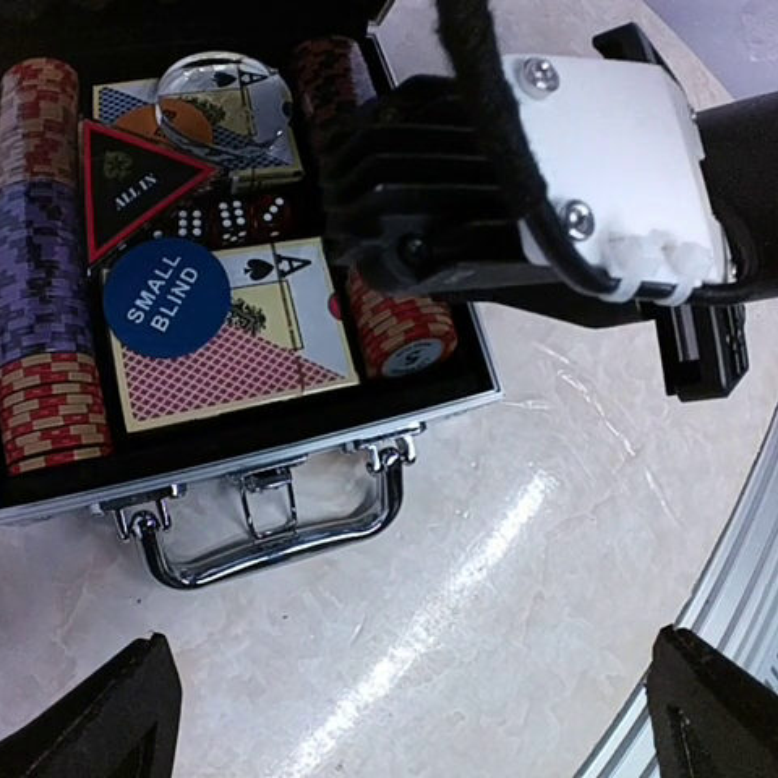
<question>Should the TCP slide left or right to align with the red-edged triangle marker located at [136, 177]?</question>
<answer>left</answer>
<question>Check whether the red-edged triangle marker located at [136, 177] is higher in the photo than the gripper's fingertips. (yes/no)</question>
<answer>yes</answer>
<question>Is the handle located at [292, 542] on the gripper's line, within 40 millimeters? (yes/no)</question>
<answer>no</answer>
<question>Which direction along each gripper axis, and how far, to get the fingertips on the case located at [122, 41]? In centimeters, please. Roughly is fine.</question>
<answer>left: 13 centimeters; up: 14 centimeters; forward: 19 centimeters</answer>
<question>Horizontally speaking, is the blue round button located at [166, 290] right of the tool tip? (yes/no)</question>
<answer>no</answer>
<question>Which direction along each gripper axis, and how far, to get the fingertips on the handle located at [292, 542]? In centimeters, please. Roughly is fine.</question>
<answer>left: 4 centimeters; down: 6 centimeters; forward: 10 centimeters</answer>
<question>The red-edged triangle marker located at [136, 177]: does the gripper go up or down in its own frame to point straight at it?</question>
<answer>up</answer>
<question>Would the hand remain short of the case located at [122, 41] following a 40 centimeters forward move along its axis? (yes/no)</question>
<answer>no</answer>
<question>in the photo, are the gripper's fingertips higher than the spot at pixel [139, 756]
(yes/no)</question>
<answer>yes</answer>
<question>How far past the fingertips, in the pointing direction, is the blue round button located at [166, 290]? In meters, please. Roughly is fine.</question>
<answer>0.13 meters</answer>
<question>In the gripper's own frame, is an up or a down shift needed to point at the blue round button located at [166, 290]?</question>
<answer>up</answer>
